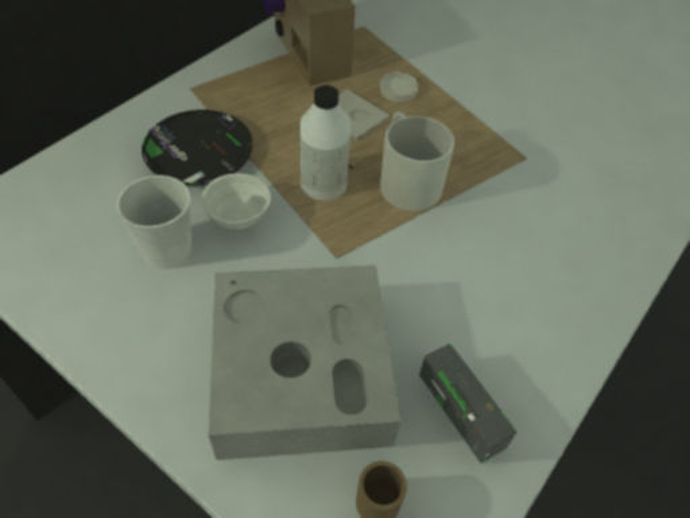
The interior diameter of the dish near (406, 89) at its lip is 58 millimeters.
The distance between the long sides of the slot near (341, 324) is 23 millimeters.
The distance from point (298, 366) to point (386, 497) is 156 millimeters.
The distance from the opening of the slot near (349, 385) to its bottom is 22 millimeters.
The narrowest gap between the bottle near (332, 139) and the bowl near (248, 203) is 54 millimeters.
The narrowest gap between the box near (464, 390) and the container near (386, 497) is 89 millimeters.
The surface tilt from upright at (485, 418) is 90 degrees.
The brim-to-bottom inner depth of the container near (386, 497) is 45 millimeters.
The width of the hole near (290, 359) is 41 millimeters.
